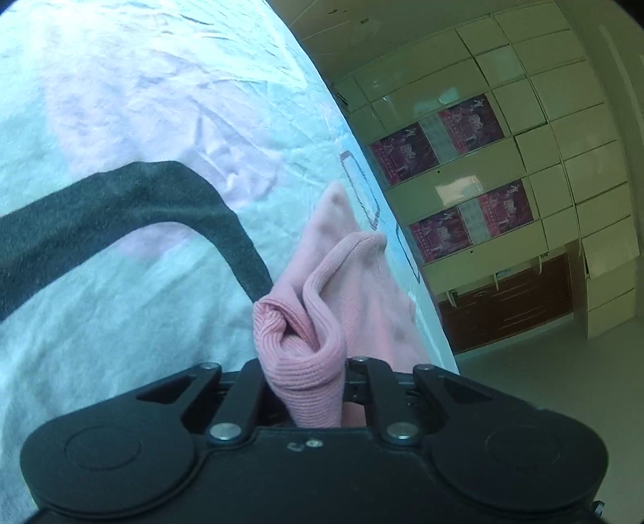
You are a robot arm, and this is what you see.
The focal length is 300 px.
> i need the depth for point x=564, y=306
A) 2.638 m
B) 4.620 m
A
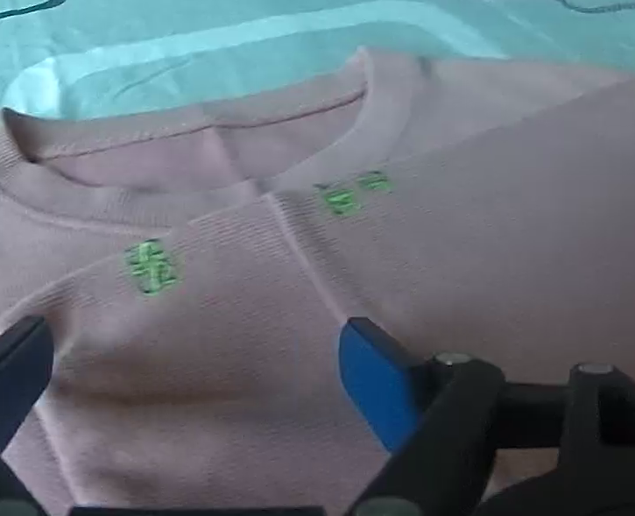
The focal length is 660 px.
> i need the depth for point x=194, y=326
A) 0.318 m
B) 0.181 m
B
